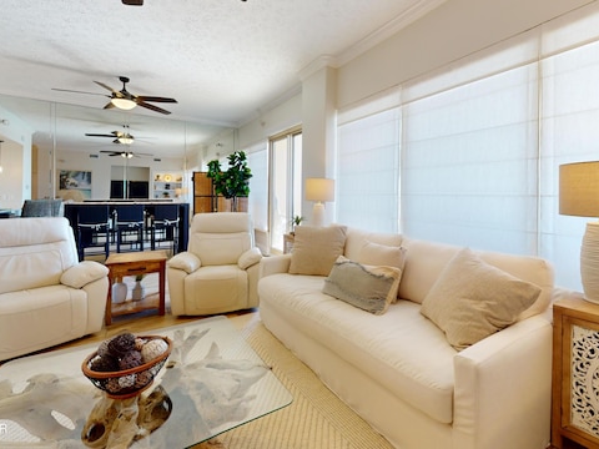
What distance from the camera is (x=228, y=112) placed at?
654 centimetres

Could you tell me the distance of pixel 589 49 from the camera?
1.66 metres

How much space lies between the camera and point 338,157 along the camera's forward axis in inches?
155

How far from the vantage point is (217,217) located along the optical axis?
12.5 feet

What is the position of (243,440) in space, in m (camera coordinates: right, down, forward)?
(-0.27, 1.10, 1.63)

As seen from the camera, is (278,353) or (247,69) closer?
(278,353)

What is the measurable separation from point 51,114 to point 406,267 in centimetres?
717

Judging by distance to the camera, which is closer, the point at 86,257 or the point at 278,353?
the point at 278,353

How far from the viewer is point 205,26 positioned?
3289mm

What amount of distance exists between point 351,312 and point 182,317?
200 centimetres

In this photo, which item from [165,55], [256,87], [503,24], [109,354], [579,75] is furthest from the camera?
[256,87]

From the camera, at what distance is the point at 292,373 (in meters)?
2.21

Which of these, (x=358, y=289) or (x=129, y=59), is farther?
(x=129, y=59)

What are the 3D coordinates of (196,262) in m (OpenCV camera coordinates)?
(-1.04, 0.40, 3.39)

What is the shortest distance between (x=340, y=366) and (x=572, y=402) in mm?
1153

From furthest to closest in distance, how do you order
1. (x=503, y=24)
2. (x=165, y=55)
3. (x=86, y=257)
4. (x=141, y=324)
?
(x=86, y=257), (x=165, y=55), (x=141, y=324), (x=503, y=24)

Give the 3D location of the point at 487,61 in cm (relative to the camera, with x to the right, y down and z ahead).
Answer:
(140, -121, 220)

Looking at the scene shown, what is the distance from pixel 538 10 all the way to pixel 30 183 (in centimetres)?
843

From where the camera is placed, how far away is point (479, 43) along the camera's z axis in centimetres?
224

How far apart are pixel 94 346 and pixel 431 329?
2103 mm

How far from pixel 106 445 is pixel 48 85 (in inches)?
240

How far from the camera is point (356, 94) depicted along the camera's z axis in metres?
3.60

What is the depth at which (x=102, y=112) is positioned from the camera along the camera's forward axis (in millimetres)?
6660
